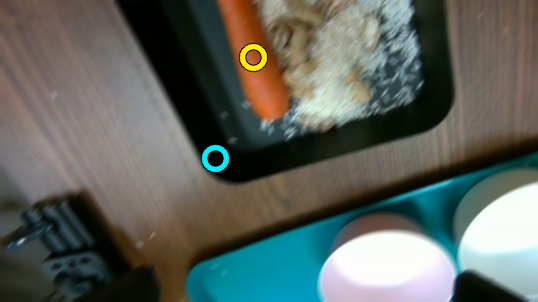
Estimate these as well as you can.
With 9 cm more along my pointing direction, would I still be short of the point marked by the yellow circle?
yes

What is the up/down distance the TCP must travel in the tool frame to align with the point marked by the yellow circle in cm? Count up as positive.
4.9

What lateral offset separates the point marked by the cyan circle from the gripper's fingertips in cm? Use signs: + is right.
-7.3

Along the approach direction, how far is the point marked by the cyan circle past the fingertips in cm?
15.7

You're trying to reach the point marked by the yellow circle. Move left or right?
left

